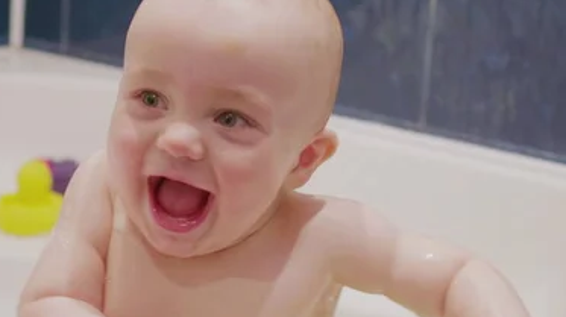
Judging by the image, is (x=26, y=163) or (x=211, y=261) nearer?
(x=211, y=261)

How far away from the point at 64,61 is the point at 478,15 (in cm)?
69

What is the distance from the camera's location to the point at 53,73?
1.79 meters

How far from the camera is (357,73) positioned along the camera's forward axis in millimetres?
1635

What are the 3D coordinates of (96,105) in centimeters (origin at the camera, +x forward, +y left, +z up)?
(174, 26, 7)

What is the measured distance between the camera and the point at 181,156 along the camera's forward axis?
849mm

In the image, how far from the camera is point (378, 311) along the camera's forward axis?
149 centimetres

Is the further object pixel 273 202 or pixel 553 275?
pixel 553 275

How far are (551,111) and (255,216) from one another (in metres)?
0.68

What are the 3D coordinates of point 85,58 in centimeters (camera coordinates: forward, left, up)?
(192, 31, 16)

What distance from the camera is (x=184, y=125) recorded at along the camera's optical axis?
2.77 ft

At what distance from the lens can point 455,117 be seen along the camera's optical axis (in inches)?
61.8

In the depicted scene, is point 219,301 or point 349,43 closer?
point 219,301

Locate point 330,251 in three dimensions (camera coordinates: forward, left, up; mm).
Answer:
(972, -37, -73)

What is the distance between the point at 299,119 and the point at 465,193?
64 cm

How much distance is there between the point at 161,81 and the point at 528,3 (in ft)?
2.42

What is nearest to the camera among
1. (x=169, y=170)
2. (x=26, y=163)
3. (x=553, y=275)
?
(x=169, y=170)

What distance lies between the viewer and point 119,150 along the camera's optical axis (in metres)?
0.88

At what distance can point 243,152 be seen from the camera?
2.85 feet

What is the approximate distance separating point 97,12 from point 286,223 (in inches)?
39.6

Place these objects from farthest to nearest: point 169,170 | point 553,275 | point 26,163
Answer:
point 26,163, point 553,275, point 169,170

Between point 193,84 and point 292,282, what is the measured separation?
0.20 metres

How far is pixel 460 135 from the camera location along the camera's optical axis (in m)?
1.57
